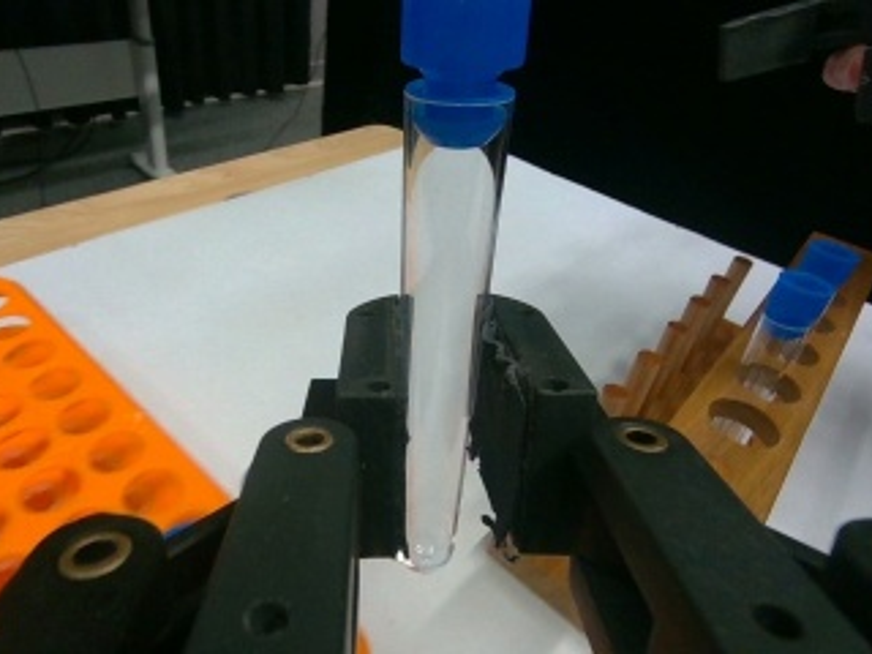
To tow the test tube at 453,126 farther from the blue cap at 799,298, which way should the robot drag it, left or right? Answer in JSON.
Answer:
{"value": "left"}
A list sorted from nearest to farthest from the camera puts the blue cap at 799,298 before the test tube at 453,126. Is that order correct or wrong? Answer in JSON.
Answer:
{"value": "wrong"}
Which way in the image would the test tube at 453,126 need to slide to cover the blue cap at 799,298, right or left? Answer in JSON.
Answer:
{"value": "right"}
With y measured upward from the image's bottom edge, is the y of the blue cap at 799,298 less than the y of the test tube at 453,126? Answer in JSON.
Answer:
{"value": "yes"}
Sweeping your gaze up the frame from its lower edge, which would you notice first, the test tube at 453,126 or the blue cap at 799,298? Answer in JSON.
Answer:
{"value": "the blue cap"}
